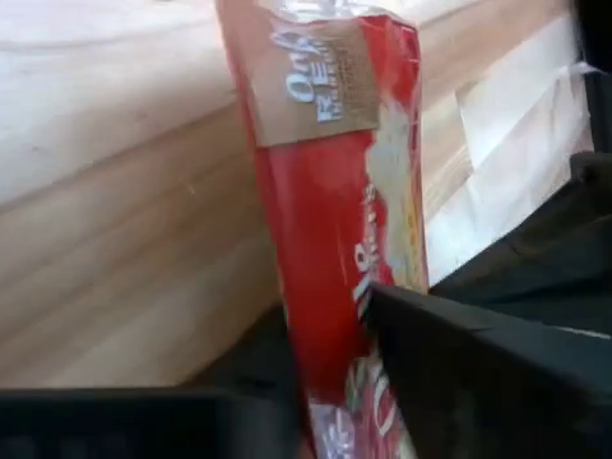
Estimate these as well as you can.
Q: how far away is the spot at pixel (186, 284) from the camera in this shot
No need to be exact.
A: 9 cm
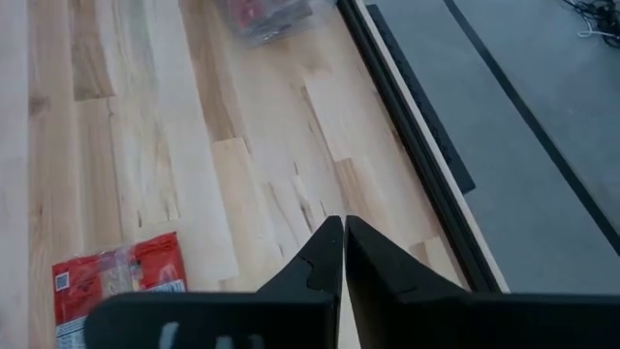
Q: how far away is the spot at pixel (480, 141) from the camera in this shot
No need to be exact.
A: 153 cm
